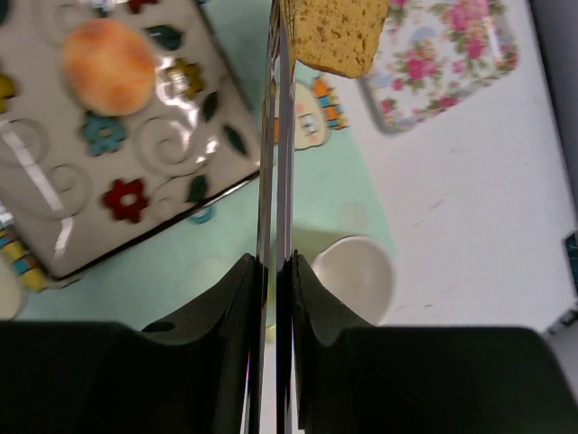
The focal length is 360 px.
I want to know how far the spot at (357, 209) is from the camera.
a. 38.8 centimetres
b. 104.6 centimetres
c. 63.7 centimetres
a. 38.8 centimetres
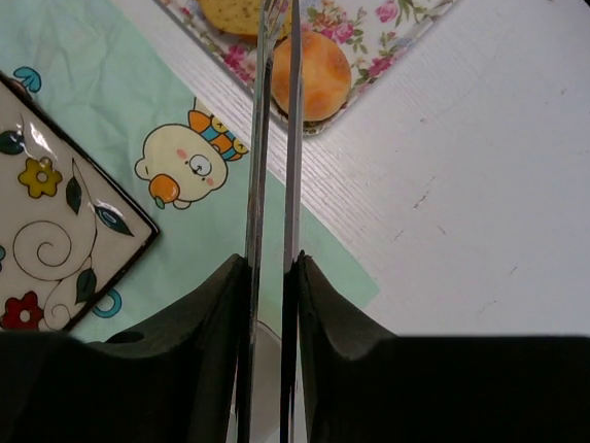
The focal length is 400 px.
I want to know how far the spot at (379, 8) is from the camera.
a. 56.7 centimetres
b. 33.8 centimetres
b. 33.8 centimetres
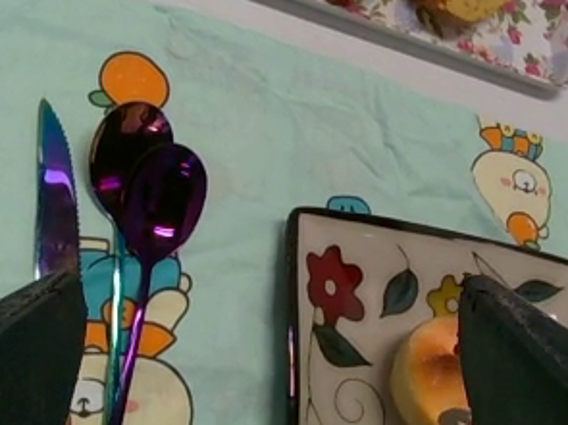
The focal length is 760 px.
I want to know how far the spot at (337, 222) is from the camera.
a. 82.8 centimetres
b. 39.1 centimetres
b. 39.1 centimetres
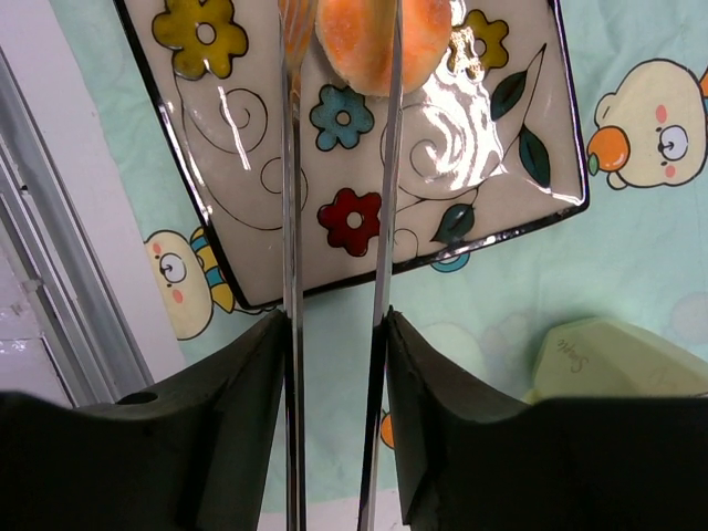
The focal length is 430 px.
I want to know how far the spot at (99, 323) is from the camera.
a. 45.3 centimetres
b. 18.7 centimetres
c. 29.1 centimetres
c. 29.1 centimetres
